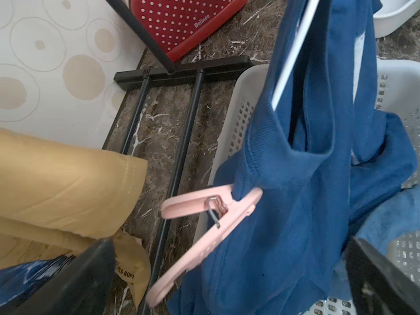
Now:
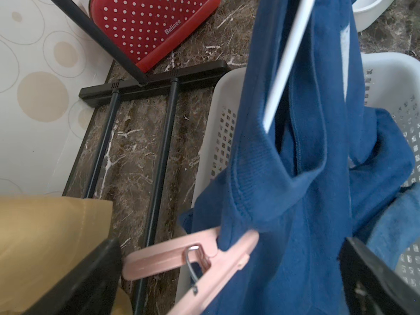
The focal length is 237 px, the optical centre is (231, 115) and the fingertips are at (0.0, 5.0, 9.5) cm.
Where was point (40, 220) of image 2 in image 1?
[95, 165]
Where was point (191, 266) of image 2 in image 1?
[211, 211]
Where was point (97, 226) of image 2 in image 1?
[136, 178]
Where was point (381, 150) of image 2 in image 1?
[385, 151]
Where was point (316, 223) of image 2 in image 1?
[316, 207]
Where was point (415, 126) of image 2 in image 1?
out of view
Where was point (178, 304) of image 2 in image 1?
[205, 235]
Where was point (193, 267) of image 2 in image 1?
[213, 212]
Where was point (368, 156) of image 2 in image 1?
[372, 155]
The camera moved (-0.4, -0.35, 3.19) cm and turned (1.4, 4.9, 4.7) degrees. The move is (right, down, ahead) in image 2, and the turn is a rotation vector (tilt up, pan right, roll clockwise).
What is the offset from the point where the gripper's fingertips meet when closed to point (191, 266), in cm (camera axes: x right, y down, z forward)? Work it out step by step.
Same point in image 1: (211, 211)
Lens distortion: small
Corrected for the turn = (211, 211) rotated by (-1.4, -4.9, -4.7) degrees = (198, 221)
Parallax in y = 221 − 266 = -45 px
Pixels from centre = 221 − 115 = 106 px
Depth = (focal length × move down − pixels from centre × move ahead) / parallax = (237 × (-0.35) − 106 × 3.19) / (-45) = (-82.95 − 338.14) / (-45) = -421.09 / (-45) = 9.4 cm
Right of the camera ≈ -1.6 cm
Down from the camera ≈ 5.6 cm
From the fingertips = (right, down, depth) − fingertips = (-1.6, 5.6, 9.4) − (0.0, 5.0, 9.5) = (-1.6, 0.6, -0.1) cm
Between the fingers? yes
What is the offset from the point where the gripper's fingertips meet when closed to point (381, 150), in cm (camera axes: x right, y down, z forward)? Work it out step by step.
Same point in image 1: (385, 151)
Lens distortion: small
Corrected for the turn = (385, 151) rotated by (-1.4, -4.9, -4.7) degrees = (361, 144)
Parallax in x = 361 − 381 = -20 px
Pixels from centre = 361 − 231 = 130 px
Depth = (focal length × move right − pixels from centre × move ahead) / parallax = (237 × (-0.4) − 130 × 3.19) / (-20) = (-94.8 − 414.7) / (-20) = -509.5 / (-20) = 25.5 cm
Right of the camera ≈ 16.2 cm
Down from the camera ≈ 3.6 cm
From the fingertips = (right, down, depth) − fingertips = (16.2, 3.6, 25.5) − (0.0, 5.0, 9.5) = (16.2, -1.4, 16.0) cm
Between the fingers? no
